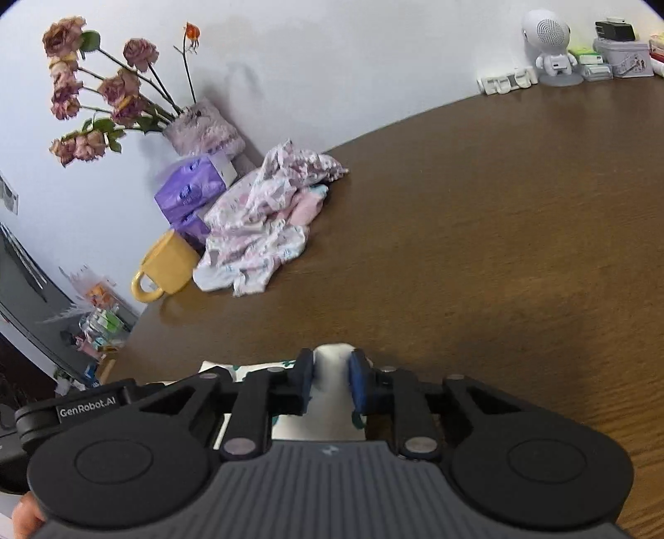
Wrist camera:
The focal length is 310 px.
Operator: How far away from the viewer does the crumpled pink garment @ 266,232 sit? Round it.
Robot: 15 inches
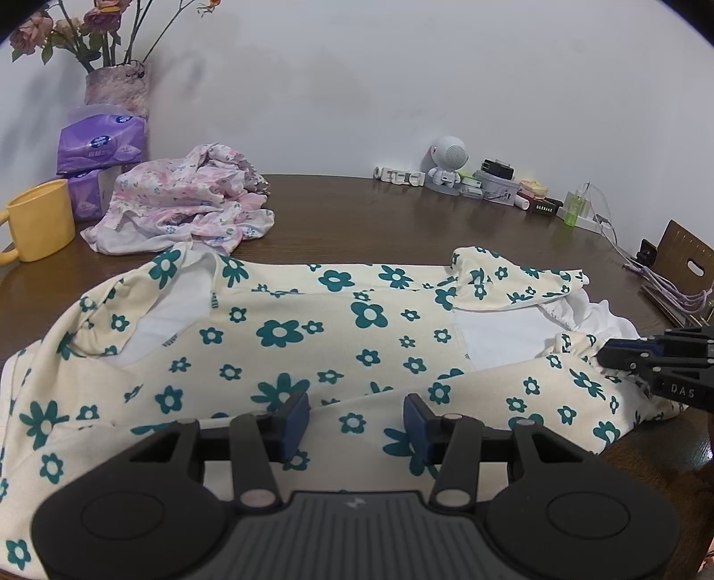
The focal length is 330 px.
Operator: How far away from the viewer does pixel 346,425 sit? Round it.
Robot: 6 inches
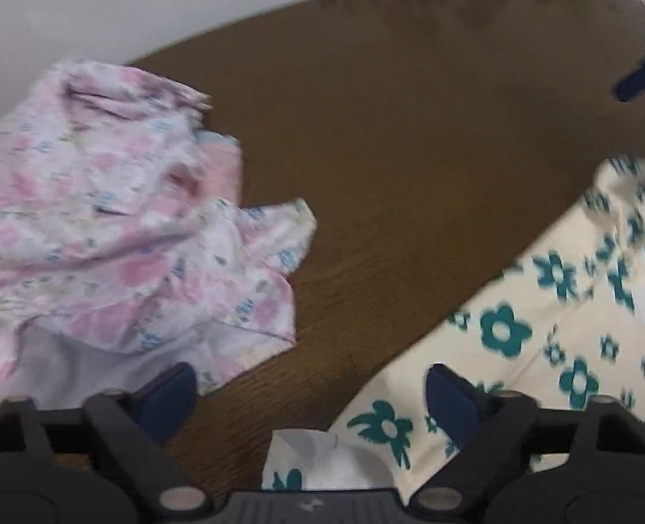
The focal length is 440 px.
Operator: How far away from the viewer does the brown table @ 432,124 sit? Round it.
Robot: 13 inches
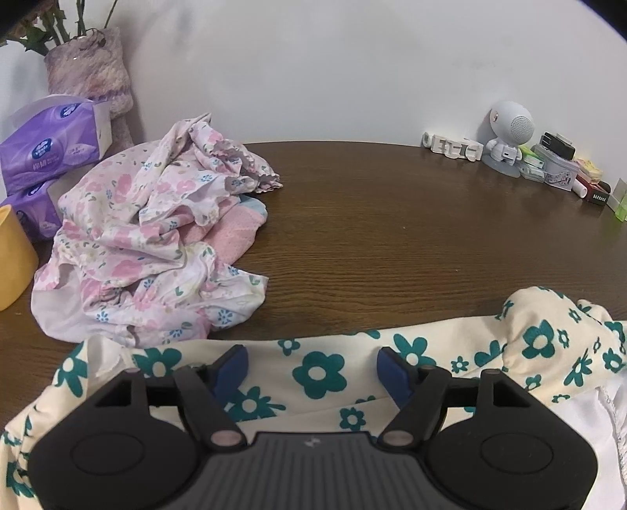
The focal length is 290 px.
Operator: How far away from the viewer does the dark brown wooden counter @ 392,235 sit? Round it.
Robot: 10 inches
